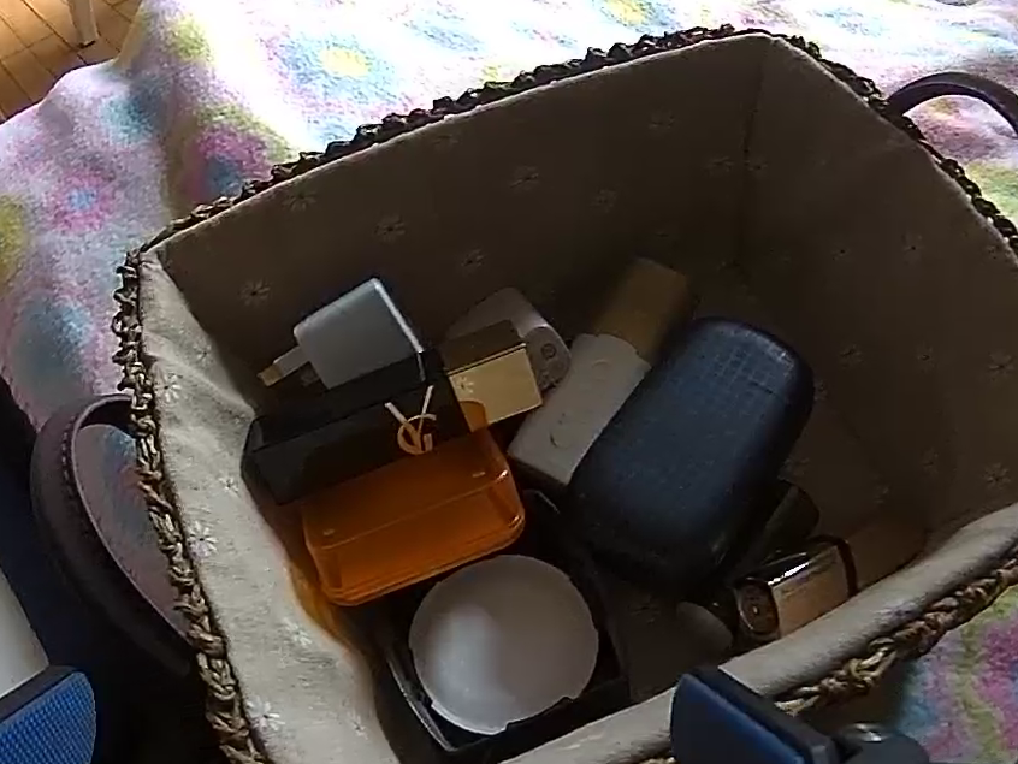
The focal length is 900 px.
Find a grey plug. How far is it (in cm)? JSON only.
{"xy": [357, 333], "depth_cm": 25.5}
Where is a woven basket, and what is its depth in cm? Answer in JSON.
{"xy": [839, 682], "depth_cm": 15.9}
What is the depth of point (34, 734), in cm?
11.8
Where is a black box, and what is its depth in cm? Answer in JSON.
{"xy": [345, 430], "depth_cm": 24.5}
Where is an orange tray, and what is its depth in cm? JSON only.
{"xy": [418, 526], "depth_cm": 24.6}
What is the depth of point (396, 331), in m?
0.254
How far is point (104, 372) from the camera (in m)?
0.353
